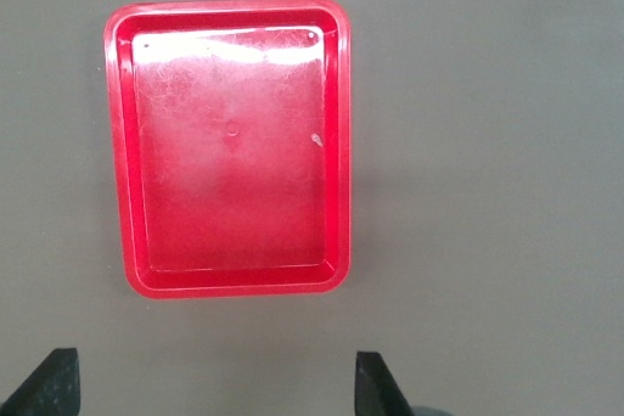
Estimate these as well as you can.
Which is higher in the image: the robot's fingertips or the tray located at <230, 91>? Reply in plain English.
The tray located at <230, 91> is higher in the image.
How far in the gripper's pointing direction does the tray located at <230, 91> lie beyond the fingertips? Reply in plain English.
The axial distance from the jaws to the tray located at <230, 91> is 39.3 centimeters.
